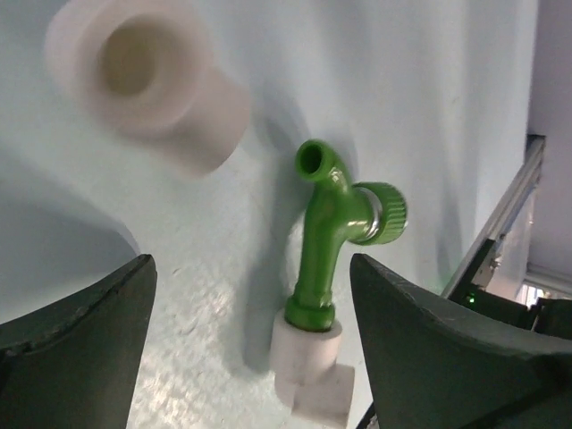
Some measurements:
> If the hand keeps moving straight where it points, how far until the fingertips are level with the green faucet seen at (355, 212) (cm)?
roughly 4.6 centimeters
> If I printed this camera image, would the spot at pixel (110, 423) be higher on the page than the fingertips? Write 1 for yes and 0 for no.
0
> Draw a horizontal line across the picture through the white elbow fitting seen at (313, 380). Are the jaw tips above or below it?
above
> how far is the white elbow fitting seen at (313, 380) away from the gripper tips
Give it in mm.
roughly 88 millimeters
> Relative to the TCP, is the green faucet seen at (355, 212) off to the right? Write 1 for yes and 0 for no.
1
